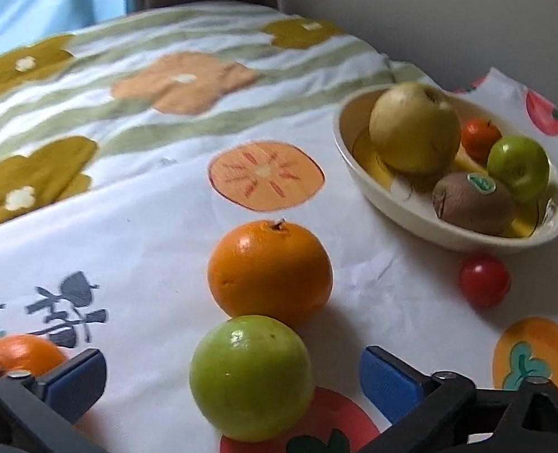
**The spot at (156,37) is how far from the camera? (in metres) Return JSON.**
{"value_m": 0.951}

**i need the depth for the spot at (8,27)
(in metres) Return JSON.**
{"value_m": 1.089}

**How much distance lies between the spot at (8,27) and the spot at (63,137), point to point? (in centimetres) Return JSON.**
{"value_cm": 88.9}

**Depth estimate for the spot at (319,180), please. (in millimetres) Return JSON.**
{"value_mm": 307}

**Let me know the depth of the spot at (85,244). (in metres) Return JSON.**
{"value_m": 0.249}

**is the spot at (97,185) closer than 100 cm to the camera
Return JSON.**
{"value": true}

